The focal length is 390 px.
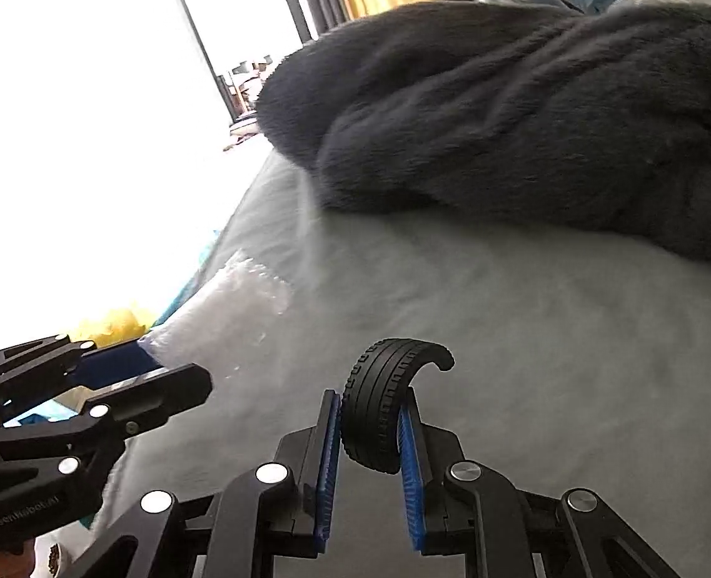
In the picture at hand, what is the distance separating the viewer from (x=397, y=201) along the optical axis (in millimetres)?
292

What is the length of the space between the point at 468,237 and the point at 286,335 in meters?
0.149

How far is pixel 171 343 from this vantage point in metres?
0.165

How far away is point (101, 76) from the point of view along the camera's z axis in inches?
44.15

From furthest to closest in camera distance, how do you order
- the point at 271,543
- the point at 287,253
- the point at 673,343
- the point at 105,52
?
the point at 105,52 → the point at 287,253 → the point at 673,343 → the point at 271,543

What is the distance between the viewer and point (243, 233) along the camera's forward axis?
367 mm

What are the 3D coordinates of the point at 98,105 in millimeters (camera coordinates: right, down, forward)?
(-1007, -719, 1124)

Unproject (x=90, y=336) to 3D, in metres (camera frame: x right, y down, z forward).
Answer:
(-0.730, 0.123, 0.868)

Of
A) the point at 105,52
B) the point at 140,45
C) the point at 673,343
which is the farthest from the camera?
the point at 140,45

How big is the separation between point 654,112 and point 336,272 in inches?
10.22

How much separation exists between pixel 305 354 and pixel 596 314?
0.179 meters

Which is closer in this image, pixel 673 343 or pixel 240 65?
pixel 673 343

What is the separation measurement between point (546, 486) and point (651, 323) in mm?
127

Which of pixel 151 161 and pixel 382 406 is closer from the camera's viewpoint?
pixel 382 406

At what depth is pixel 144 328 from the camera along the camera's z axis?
0.973 m

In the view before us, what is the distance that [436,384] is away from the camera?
192 mm

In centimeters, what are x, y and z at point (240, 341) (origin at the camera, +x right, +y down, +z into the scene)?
(-5.5, 2.5, 17.6)

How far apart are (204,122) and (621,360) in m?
2.259

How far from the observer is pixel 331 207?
0.326 metres

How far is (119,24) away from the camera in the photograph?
1178 mm

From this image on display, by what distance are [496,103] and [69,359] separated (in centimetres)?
30.3

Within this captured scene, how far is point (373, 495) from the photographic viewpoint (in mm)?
153

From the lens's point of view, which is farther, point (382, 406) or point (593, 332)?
point (593, 332)
